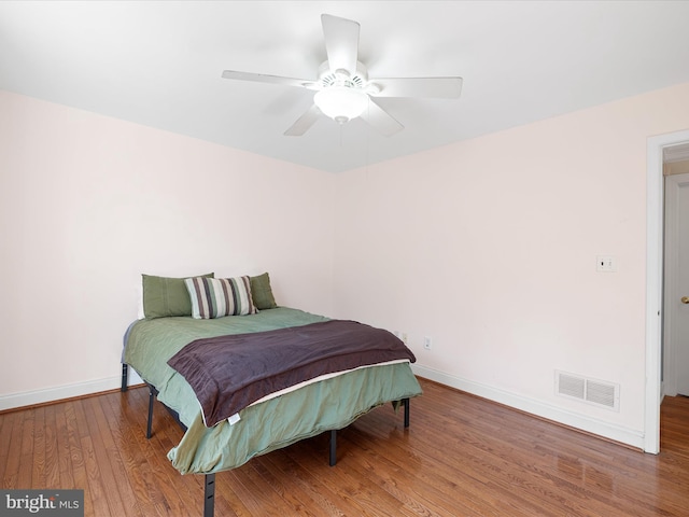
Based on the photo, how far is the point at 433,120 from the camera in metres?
2.77

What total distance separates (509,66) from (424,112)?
0.72 meters

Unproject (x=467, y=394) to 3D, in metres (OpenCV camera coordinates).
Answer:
(1.12, 1.24, 3.10)

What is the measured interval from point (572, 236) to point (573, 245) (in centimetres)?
7

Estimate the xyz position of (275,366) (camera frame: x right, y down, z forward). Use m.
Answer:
(-0.36, 0.56, 1.77)

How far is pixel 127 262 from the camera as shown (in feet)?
9.99

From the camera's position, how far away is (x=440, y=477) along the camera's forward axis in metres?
1.89

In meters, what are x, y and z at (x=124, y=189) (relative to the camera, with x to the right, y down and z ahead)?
(-1.95, -0.62, 3.03)

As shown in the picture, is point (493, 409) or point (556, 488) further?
point (493, 409)

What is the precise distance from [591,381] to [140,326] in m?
3.40

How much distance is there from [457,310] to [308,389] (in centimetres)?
190

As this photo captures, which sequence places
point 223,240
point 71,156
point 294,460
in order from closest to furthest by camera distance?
1. point 294,460
2. point 71,156
3. point 223,240

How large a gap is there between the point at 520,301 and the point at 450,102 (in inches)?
65.7

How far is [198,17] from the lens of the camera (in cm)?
167

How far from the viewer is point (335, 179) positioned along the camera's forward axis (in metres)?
4.65

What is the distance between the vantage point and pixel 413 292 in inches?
143

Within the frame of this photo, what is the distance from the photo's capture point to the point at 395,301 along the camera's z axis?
12.6 feet

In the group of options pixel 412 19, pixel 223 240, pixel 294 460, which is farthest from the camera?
pixel 223 240

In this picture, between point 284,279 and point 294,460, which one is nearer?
point 294,460

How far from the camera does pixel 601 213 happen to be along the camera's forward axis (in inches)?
95.8

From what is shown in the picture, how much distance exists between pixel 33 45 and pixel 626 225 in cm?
382

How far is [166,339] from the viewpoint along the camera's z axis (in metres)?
2.25

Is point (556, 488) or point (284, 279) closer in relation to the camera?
point (556, 488)
